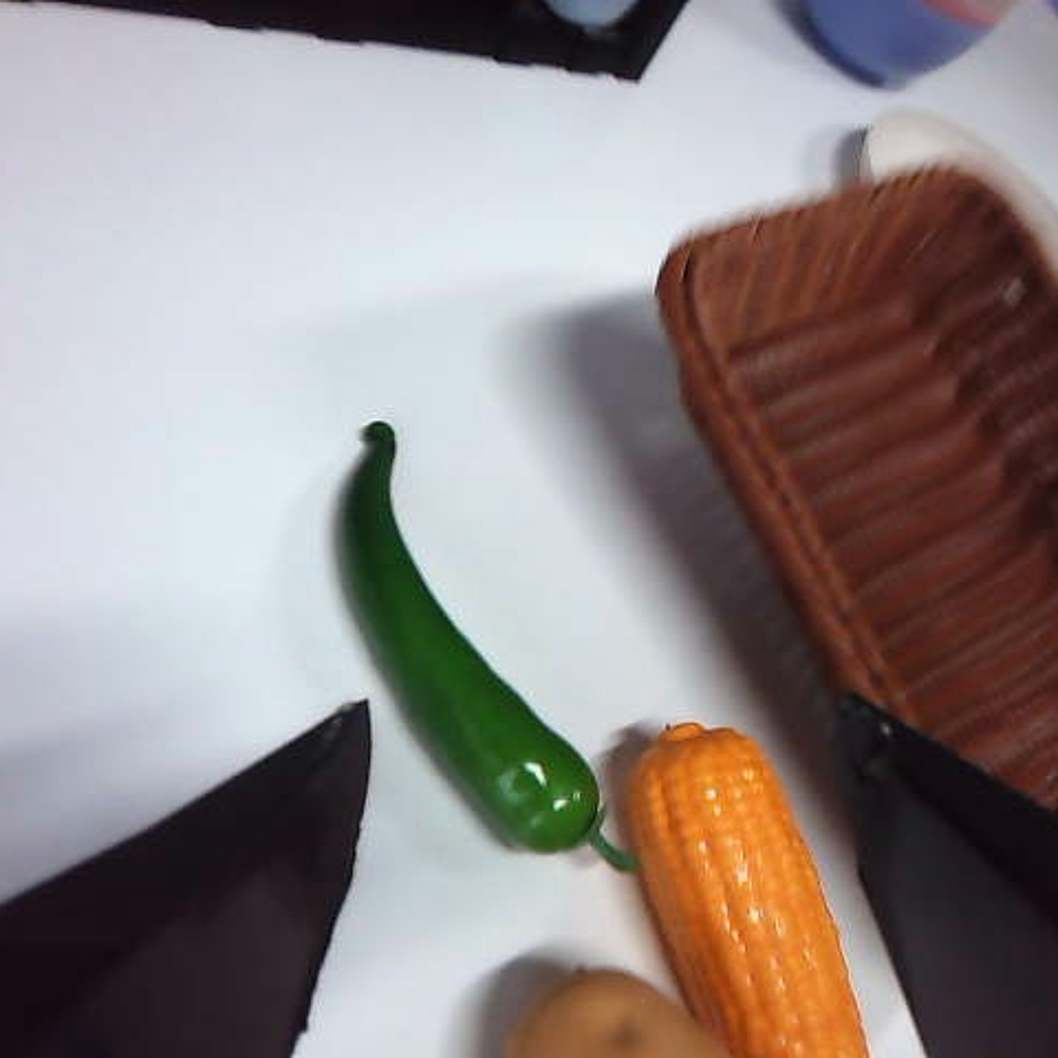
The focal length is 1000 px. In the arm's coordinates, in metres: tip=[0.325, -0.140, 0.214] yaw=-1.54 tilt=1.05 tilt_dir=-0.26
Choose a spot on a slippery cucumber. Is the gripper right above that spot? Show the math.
Slippery cucumber: at (448, 660)
Going straight down, the gripper lands at: (289, 1002)
Error right in the picture ~ 0.025 m
Error up in the picture ~ 0.095 m
Picture right, in the arm's axes = (cos(yaw), sin(yaw)) = (cos(-1.54), sin(-1.54)) = (0.031, -1.000)
Picture up, in the arm's axes = (-sin(yaw), cos(yaw)) = (1.000, 0.031)
Move = error right * picture right + error up * picture up = 0.025 * (0.031, -1.000) + 0.095 * (1.000, 0.031) = (0.096, -0.022) m
Target = tip + move = (0.325, -0.140) + (0.096, -0.022) = (0.421, -0.162) m
Distance to move = sqrt(0.096**2 + (-0.022)**2) = 0.098 m
Lined up (within 0.02 m)? 0.098 >= 0.02, so no
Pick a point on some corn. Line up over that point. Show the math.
Corn: at (741, 891)
Going straight down, the gripper lands at: (289, 1002)
Error right in the picture ~ 0.116 m
Error up in the picture ~ 0.030 m
Picture right, in the arm's axes = (cos(yaw), sin(yaw)) = (cos(-1.54), sin(-1.54)) = (0.031, -1.000)
Picture up, in the arm's axes = (-sin(yaw), cos(yaw)) = (1.000, 0.031)
Move = error right * picture right + error up * picture up = 0.116 * (0.031, -1.000) + 0.030 * (1.000, 0.031) = (0.034, -0.115) m
Target = tip + move = (0.325, -0.140) + (0.034, -0.115) = (0.359, -0.255) m
Distance to move = sqrt(0.034**2 + (-0.115)**2) = 0.120 m
Lined up already (within 0.02 m)? 0.120 >= 0.02, so no
